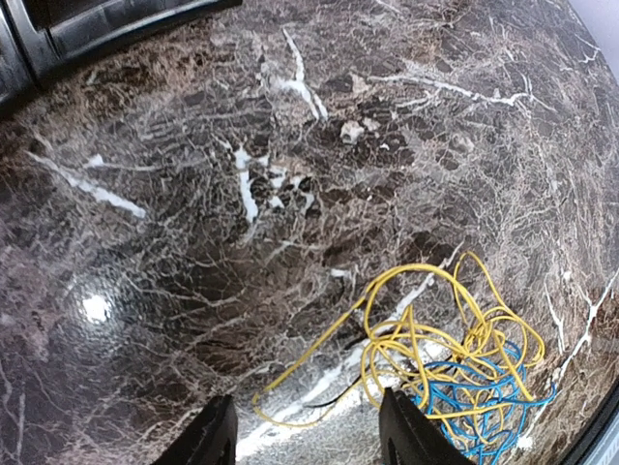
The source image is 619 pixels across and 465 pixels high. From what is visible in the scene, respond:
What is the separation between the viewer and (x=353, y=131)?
188mm

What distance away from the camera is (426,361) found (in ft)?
0.576

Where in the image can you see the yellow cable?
(425, 339)

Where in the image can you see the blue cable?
(490, 401)

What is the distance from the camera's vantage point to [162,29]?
0.486 feet

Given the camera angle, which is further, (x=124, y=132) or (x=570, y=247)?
(x=570, y=247)

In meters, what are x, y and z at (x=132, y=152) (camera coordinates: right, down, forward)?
(-0.088, -0.042, 0.154)

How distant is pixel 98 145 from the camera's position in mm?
150

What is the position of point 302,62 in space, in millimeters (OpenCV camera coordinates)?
(0, -106, 187)

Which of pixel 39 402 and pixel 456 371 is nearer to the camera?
pixel 39 402

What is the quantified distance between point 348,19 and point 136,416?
0.916 ft

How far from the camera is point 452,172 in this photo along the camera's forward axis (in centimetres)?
20.2

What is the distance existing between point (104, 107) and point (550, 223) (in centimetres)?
33.3

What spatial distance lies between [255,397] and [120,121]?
0.161 metres

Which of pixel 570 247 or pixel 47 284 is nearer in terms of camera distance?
pixel 47 284

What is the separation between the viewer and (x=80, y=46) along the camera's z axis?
12.2 centimetres

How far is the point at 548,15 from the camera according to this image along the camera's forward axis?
0.316 metres

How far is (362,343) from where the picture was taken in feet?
0.552
